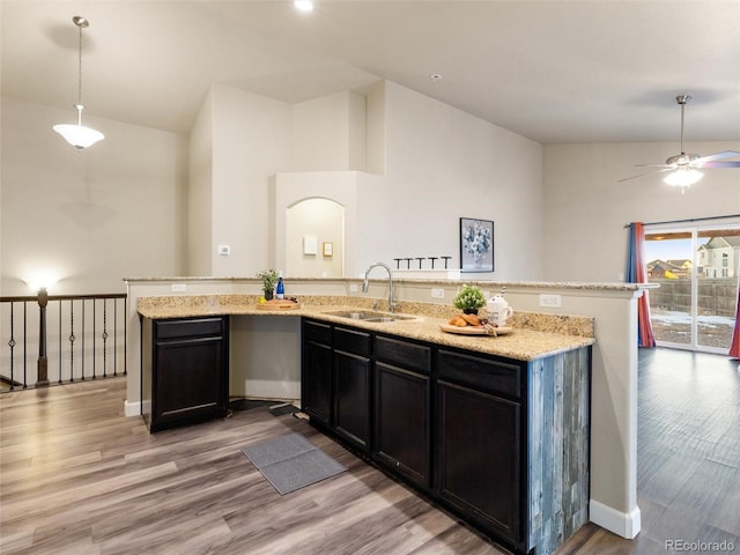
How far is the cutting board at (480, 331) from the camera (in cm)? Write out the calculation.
Opposite edges: (440, 328), (512, 331)
Real span ≈ 38.5 cm
Span in the image = √((512 - 440)² + (331 - 328)²) = 72 px
Focal length ≈ 380 px
Distance from the camera = focal length · real span / span in the image = 380 · 38.5 / 72 = 203.2 cm
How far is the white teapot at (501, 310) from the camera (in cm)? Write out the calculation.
Opposite edges: (498, 294), (498, 327)
Real span ≈ 18.3 cm
Span in the image = 327 - 294 = 33 px
Distance from the camera = focal length · real span / span in the image = 380 · 18.3 / 33 = 210.7 cm
